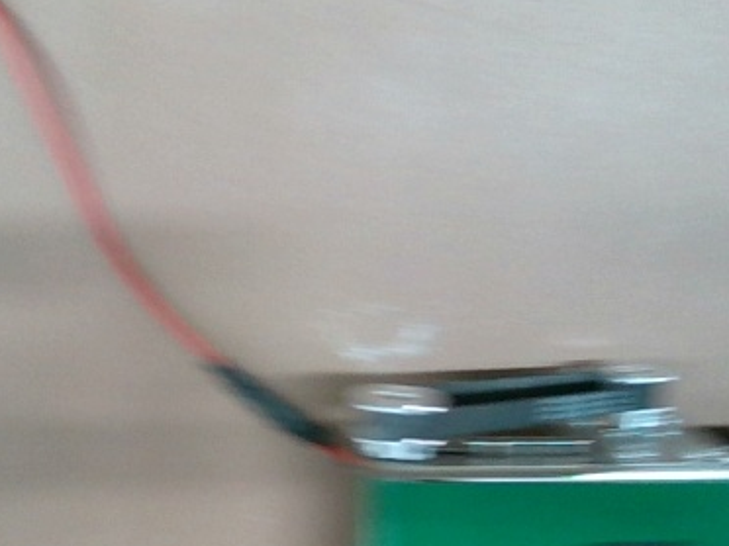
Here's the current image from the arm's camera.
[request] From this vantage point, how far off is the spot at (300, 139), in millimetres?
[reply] around 312 mm
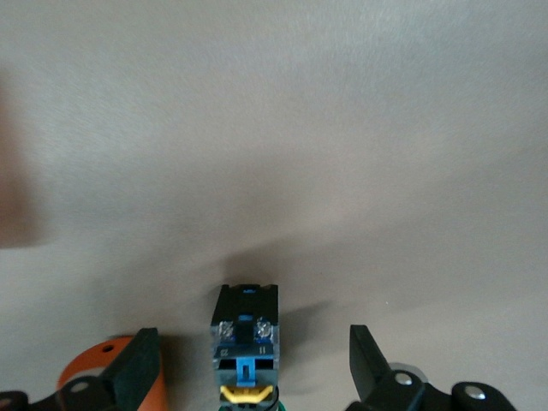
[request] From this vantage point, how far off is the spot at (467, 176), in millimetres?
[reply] around 157 mm
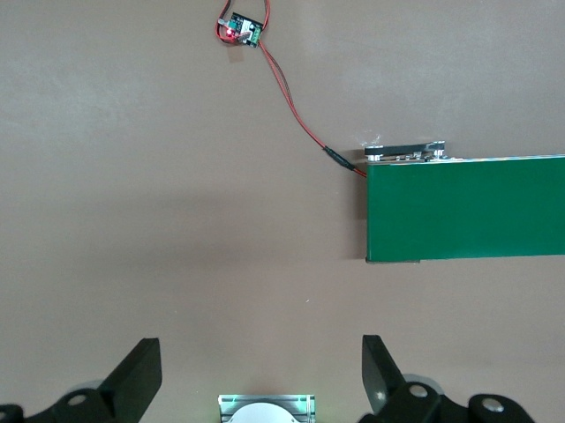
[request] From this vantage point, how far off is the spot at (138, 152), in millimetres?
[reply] around 572 mm
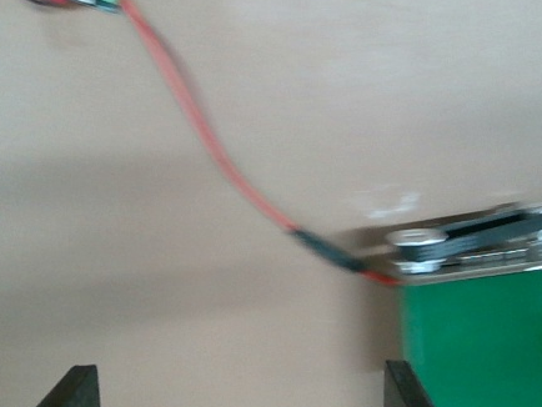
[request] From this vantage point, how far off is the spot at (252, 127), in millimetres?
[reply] around 331 mm
